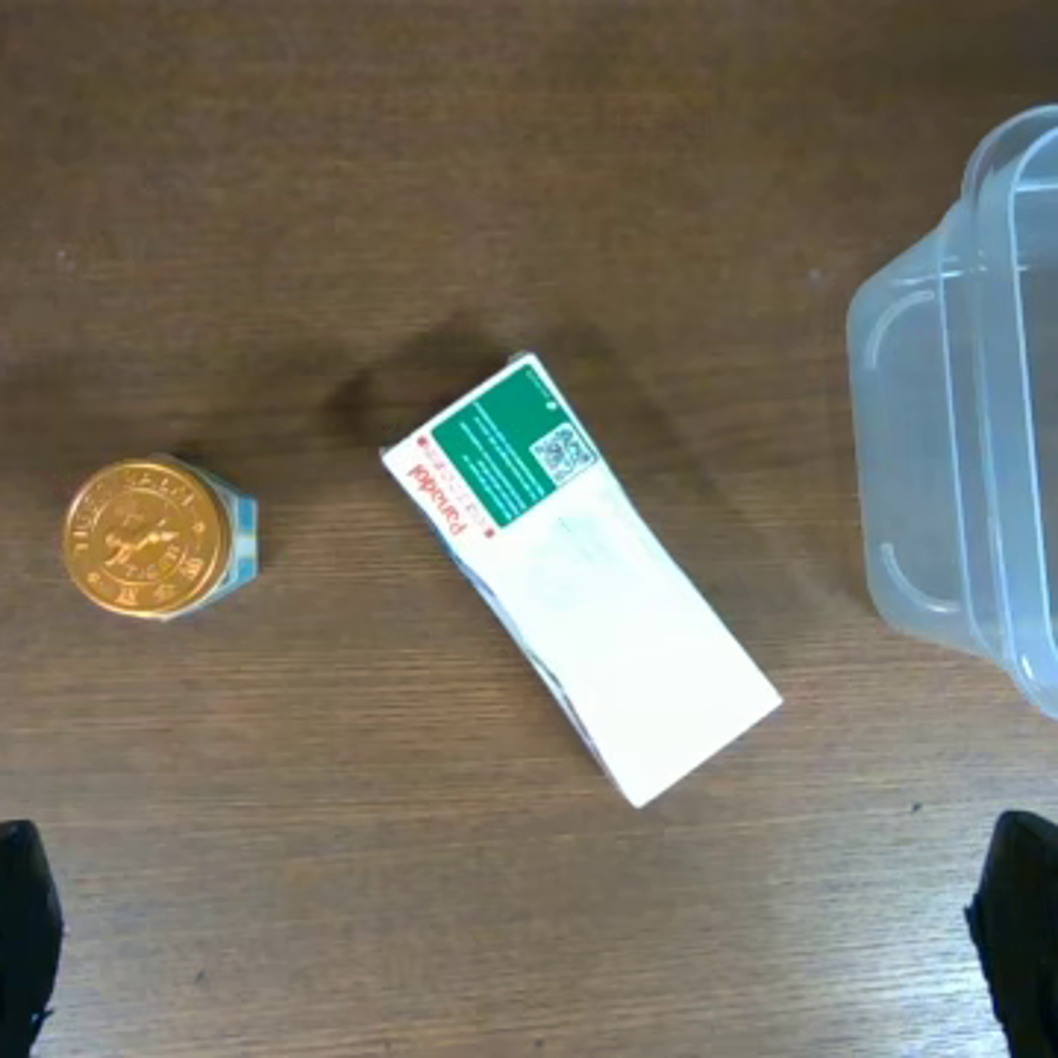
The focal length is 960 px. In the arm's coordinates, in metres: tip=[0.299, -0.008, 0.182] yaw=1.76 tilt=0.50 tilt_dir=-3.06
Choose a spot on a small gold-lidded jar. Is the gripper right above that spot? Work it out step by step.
Small gold-lidded jar: pixel (160, 524)
Spot straight below the gripper: (486, 665)
Gap right in the image ≈ -0.081 m
Gap up in the image ≈ 0.040 m
Image right, in the arm's axes = (cos(yaw), sin(yaw)) = (cos(1.76), sin(1.76)) = (-0.188, 0.982)
Image up, in the arm's axes = (-sin(yaw), cos(yaw)) = (-0.982, -0.188)
Move = gap right · image right + gap up · image up = -0.081 · (-0.188, 0.982) + 0.040 · (-0.982, -0.188) = (-0.024, -0.087) m
Target = tip + move = (0.299, -0.008) + (-0.024, -0.087) = (0.275, -0.095) m
Length of the move = √((-0.024)² + (-0.087)²) = 0.090 m
Lined up (within 0.02 m)? 0.090 ≥ 0.02, so no
